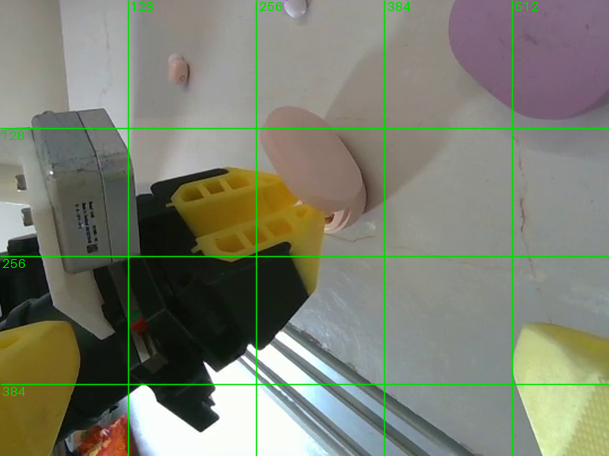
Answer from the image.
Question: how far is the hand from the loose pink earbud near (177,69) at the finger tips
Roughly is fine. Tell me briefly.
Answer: Approximately 31 centimetres.

